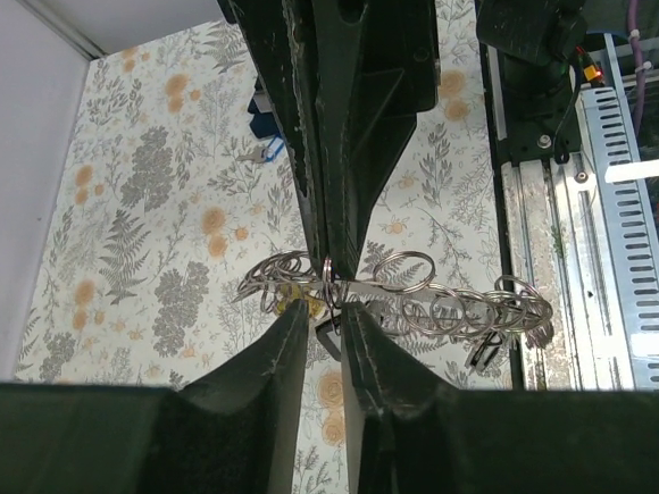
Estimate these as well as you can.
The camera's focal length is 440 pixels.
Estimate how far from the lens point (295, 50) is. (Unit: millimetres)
It's 129 mm away.

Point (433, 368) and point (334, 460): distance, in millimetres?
Straight line: 139 mm.

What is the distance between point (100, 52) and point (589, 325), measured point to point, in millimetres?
~962 mm

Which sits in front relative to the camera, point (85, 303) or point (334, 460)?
point (334, 460)

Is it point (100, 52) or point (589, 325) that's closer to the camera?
Should be point (589, 325).

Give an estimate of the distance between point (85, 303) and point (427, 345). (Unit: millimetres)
The distance is about 504 mm.

